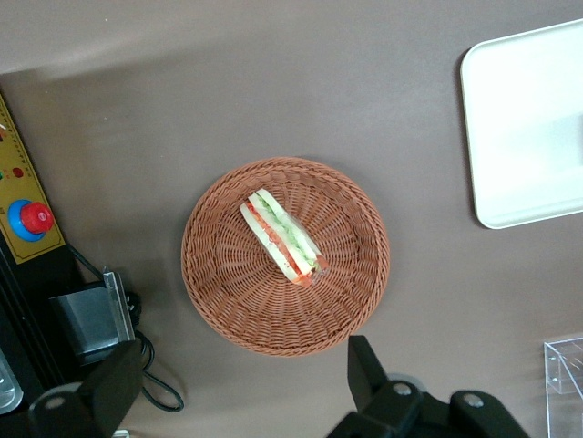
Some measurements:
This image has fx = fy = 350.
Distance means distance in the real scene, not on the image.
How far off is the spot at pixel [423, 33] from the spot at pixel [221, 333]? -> 20.1 inches.
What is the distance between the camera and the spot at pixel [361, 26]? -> 18.9 inches.
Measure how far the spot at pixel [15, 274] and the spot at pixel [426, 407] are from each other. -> 19.8 inches.
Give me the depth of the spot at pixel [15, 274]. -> 17.0 inches.
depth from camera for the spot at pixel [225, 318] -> 20.9 inches.
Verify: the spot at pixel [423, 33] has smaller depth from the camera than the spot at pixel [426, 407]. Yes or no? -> No.
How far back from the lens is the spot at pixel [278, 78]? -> 19.5 inches.
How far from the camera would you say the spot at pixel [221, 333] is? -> 20.6 inches.
